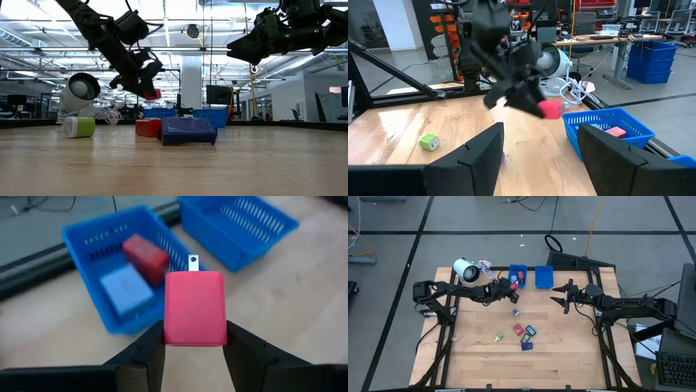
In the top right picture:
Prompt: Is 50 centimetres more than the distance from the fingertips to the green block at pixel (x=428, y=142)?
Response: Yep.

